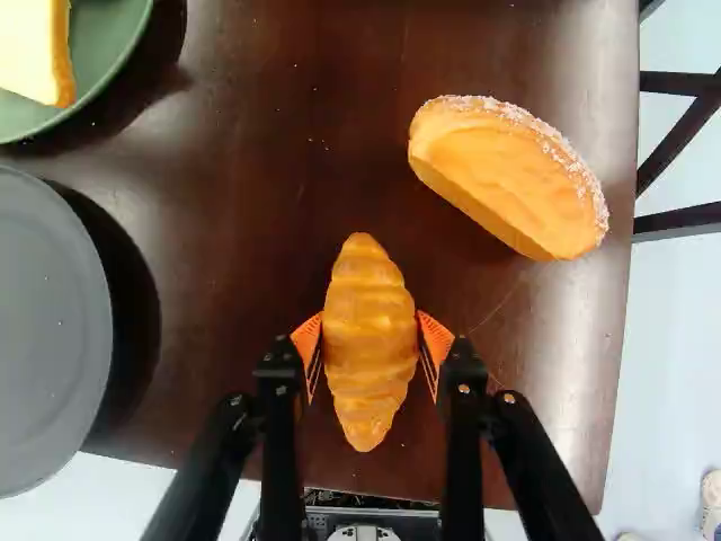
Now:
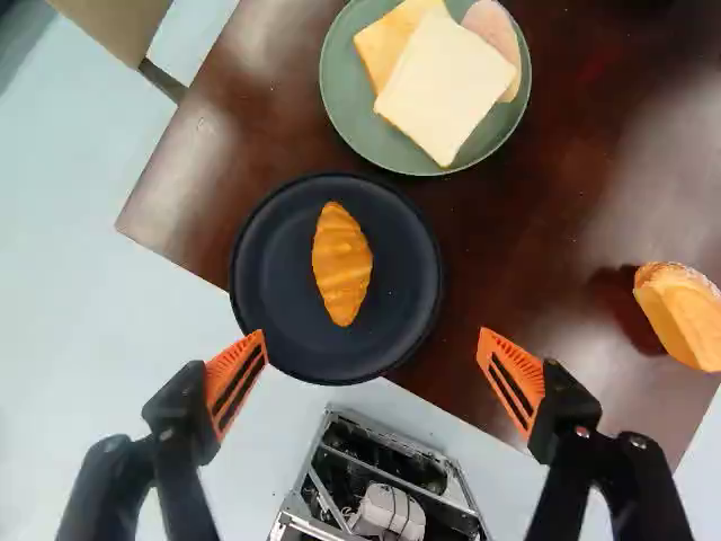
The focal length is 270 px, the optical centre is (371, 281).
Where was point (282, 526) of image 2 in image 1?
out of view
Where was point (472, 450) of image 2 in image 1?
hidden
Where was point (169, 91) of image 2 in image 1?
out of view
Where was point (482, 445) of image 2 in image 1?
hidden
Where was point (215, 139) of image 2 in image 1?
out of view
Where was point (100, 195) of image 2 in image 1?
out of view
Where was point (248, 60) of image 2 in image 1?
out of view
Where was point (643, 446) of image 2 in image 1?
on the gripper
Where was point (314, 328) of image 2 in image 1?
out of view
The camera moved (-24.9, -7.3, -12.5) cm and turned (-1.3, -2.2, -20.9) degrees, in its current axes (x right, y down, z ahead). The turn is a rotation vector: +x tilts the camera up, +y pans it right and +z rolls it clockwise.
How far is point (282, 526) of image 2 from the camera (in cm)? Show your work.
Match in image 1: out of view, so can't triangulate
Depth by eye ≈ 54.7 cm
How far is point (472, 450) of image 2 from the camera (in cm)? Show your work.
Match in image 1: hidden, so can't triangulate
Depth by eye ≈ 103.2 cm
